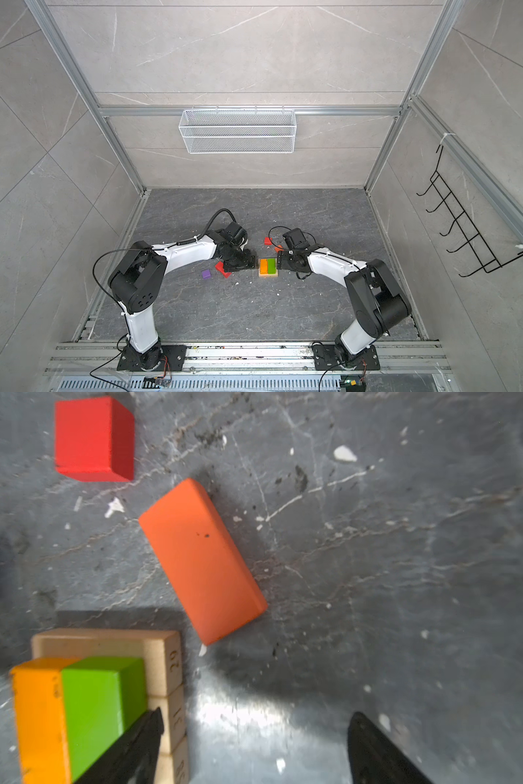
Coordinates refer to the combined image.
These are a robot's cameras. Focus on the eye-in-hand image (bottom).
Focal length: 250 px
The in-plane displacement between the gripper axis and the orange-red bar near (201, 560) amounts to 0.020 meters to the left and 0.050 meters up.
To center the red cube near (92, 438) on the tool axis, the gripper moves 0.068 meters to the left and 0.092 meters up.
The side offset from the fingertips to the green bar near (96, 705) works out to 0.063 meters to the left.
